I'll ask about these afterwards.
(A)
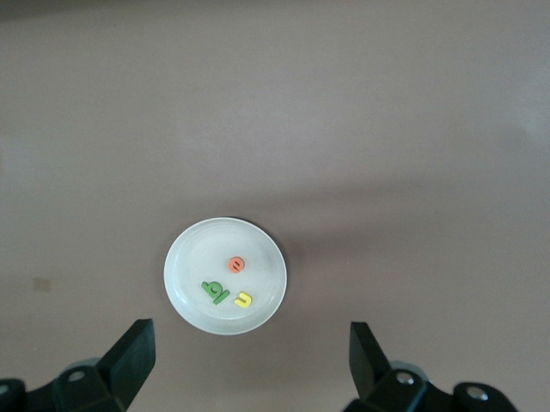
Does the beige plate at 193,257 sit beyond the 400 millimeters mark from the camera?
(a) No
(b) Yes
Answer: (b) Yes
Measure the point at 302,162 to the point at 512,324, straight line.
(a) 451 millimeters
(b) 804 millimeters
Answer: (a) 451 millimeters
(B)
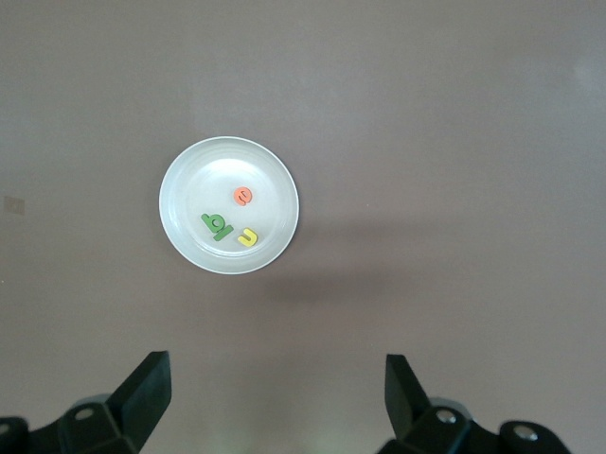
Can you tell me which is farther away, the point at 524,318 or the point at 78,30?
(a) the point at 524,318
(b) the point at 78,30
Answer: (a) the point at 524,318
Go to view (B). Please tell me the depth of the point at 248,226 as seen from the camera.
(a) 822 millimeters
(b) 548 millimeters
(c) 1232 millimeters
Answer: (b) 548 millimeters
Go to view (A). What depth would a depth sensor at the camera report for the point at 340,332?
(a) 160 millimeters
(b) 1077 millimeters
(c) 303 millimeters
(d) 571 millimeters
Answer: (d) 571 millimeters
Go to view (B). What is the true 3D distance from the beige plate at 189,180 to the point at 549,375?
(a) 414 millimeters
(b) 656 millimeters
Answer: (b) 656 millimeters
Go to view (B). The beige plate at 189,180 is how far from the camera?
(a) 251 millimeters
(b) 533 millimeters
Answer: (b) 533 millimeters
